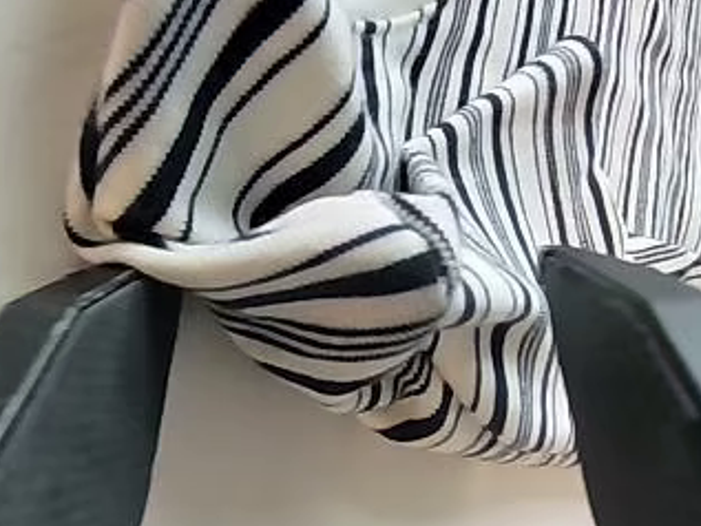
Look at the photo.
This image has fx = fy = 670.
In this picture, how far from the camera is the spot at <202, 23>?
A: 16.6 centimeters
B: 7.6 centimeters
B: 7.6 centimeters
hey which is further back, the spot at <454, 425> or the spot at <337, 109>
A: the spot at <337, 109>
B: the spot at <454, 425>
B: the spot at <454, 425>
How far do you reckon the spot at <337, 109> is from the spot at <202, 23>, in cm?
2.0 centimeters
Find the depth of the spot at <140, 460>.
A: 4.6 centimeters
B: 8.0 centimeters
B: 8.0 centimeters
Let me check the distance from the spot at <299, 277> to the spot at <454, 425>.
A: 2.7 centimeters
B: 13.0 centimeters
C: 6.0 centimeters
C: 6.0 centimeters
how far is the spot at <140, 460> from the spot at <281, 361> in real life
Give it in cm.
2.2 centimeters
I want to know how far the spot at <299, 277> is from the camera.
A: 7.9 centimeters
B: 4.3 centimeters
A: 7.9 centimeters
